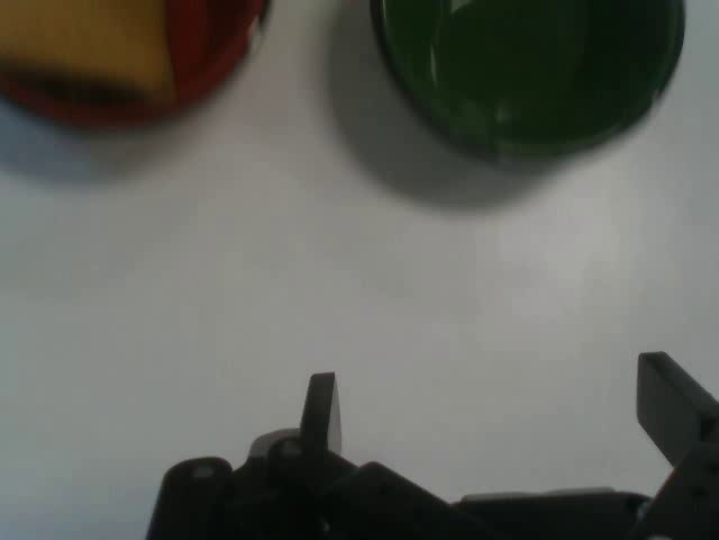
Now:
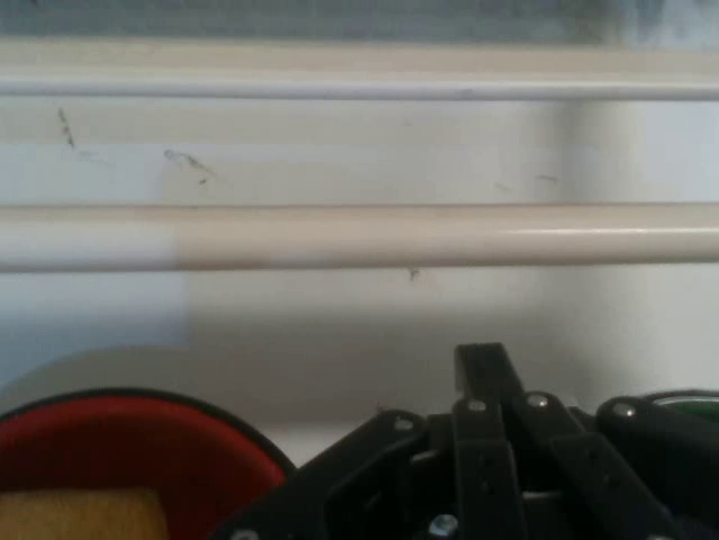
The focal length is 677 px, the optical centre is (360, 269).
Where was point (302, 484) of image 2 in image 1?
on the gripper
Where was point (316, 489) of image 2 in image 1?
on the gripper
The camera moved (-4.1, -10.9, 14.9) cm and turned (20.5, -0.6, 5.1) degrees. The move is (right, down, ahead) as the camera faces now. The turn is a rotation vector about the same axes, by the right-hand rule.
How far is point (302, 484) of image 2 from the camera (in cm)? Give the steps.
In image 1: it moves with the camera, so can't triangulate
Depth ~ 11.3 cm
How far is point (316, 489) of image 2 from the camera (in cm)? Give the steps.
In image 1: it moves with the camera, so can't triangulate
Depth ~ 11.1 cm
